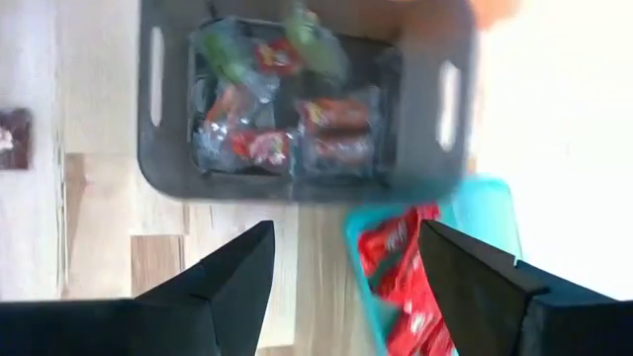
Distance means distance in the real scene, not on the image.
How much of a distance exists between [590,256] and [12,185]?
52.8 centimetres

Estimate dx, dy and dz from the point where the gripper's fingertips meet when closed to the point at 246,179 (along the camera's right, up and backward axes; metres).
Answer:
(-0.066, 0.019, -0.126)

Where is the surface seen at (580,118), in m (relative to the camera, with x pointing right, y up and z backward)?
(0.260, 0.063, -0.321)

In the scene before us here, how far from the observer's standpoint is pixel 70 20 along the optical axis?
0.23m

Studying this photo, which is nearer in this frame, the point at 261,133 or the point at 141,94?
the point at 141,94

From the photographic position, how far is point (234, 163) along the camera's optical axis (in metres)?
0.24

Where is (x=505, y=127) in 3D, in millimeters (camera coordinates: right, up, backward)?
(175, 51, -305)

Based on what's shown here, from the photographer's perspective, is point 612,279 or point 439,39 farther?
point 612,279

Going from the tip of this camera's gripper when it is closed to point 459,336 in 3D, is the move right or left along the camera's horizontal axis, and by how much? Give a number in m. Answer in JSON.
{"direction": "right", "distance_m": 0.025}

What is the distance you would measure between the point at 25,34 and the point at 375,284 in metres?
0.32

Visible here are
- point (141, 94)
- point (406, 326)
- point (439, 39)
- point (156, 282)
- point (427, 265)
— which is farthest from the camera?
point (406, 326)

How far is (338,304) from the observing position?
28.8cm

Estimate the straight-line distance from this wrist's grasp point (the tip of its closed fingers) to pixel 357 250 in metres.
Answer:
0.16

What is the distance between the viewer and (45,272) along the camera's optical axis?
239mm

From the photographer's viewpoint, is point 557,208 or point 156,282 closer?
point 156,282

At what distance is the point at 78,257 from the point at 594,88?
0.49 m

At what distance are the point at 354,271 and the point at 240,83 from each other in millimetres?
183

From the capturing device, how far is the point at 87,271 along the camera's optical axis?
244 millimetres

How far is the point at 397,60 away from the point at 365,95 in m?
0.04

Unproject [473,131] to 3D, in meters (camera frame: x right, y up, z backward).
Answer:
(0.141, 0.046, -0.299)

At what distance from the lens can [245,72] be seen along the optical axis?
0.764 feet

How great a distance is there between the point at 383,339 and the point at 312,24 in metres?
0.27

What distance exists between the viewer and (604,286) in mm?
346

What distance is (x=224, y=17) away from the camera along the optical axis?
237 millimetres

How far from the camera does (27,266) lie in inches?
9.29

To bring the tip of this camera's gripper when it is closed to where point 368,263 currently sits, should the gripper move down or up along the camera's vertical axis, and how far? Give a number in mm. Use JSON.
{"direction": "down", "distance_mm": 51}

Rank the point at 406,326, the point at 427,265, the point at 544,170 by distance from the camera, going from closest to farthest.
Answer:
1. the point at 427,265
2. the point at 406,326
3. the point at 544,170
